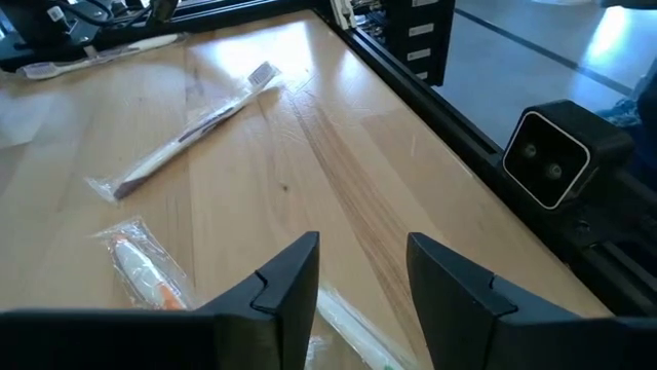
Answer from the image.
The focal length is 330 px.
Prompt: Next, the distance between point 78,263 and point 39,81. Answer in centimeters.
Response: 33.0

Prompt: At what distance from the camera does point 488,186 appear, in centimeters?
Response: 22.0

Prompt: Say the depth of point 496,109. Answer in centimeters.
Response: 165.2

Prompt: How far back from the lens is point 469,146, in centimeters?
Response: 24.0

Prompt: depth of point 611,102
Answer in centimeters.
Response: 160.2

